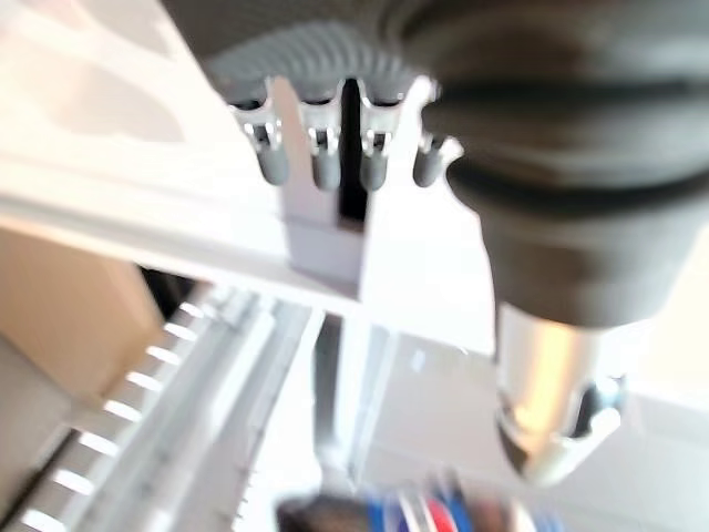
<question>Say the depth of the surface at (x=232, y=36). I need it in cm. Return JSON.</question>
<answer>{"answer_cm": 6.6}</answer>
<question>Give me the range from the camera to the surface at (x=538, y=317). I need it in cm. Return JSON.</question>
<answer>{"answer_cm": 6.7}</answer>
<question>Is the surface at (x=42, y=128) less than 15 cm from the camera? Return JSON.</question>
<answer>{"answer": false}</answer>
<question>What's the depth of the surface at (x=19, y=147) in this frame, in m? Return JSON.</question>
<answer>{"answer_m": 0.282}</answer>
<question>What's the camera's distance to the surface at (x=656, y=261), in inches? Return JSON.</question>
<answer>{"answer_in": 2.1}</answer>
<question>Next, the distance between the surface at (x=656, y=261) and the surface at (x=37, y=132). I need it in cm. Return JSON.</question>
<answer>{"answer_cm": 38.6}</answer>
